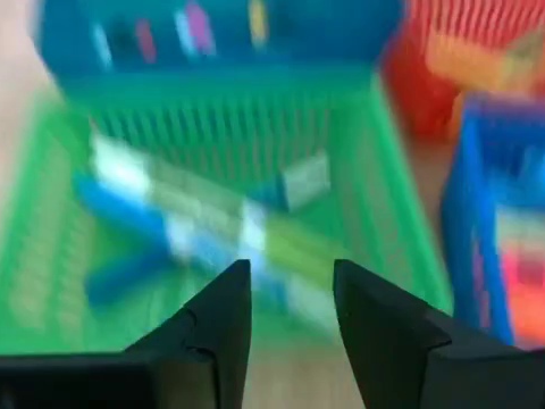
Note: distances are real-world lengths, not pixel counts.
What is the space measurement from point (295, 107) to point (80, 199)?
0.117 metres

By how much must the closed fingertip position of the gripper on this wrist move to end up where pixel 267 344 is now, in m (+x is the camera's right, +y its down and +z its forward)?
(-0.007, 0.043, 0.056)

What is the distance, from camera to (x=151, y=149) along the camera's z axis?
0.197 m

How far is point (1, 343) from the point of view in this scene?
11.4cm

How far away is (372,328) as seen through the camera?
79 mm

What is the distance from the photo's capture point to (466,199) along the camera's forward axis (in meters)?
0.165

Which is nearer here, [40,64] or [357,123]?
[357,123]

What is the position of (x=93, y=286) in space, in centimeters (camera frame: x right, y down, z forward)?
(-8.6, 4.0, 17.1)

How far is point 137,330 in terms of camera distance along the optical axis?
165mm

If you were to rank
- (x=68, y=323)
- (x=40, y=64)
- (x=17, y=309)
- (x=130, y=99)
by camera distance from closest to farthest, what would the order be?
(x=17, y=309), (x=68, y=323), (x=130, y=99), (x=40, y=64)

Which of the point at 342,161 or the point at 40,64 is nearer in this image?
the point at 342,161

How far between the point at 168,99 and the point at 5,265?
0.328 ft

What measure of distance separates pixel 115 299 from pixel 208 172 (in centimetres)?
8.2

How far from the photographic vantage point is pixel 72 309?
156mm

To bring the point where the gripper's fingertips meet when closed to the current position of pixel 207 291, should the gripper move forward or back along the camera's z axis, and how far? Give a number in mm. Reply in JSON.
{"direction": "back", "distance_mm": 27}

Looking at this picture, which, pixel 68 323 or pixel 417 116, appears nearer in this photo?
pixel 68 323

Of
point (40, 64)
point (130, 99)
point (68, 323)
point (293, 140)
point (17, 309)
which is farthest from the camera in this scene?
point (40, 64)

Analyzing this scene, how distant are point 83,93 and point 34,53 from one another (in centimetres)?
14.4

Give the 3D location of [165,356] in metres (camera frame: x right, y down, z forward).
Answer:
(-0.011, 0.016, 0.037)

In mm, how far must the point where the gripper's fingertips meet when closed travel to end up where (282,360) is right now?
73

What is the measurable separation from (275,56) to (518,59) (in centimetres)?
19.7

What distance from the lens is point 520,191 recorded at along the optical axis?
7.26 inches

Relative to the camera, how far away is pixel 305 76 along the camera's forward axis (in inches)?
7.23

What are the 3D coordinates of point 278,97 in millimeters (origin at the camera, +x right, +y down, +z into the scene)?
(3, -53, 184)

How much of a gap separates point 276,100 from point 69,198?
111 mm

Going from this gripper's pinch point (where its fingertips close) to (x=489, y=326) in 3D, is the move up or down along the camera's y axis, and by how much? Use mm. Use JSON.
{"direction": "down", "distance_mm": 23}

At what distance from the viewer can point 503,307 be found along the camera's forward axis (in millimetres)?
128
